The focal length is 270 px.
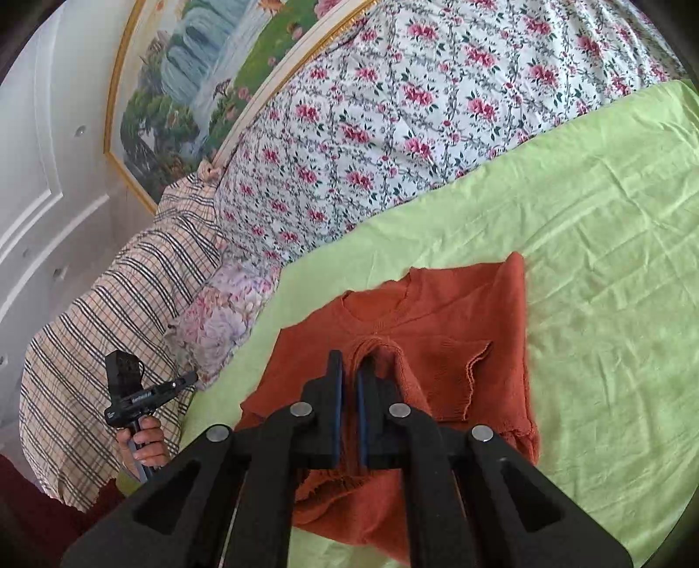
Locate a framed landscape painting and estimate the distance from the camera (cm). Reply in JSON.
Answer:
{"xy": [183, 88], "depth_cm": 69.6}

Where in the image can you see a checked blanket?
[109, 315]

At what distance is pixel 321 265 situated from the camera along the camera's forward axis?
644 millimetres

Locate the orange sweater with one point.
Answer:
[385,354]

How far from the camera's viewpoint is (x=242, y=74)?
0.621 m

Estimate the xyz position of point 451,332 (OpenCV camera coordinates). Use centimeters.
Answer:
(11.6, 4.9, 27.7)

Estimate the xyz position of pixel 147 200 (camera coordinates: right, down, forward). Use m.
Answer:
(-1.262, -0.557, 1.300)

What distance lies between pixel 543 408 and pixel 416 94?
1.613 feet

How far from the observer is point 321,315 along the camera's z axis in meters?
0.484

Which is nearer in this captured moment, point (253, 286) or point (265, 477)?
point (265, 477)

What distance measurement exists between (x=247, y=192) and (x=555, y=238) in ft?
2.278

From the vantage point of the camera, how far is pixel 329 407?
0.085m

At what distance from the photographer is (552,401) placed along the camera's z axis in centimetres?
14.1

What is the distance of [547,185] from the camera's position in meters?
0.274

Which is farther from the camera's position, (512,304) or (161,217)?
(161,217)

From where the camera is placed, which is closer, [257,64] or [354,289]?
[354,289]

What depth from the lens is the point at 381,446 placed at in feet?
0.227

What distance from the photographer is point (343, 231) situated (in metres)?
0.659

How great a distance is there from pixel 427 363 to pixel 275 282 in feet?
2.012

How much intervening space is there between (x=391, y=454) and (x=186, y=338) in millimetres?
828
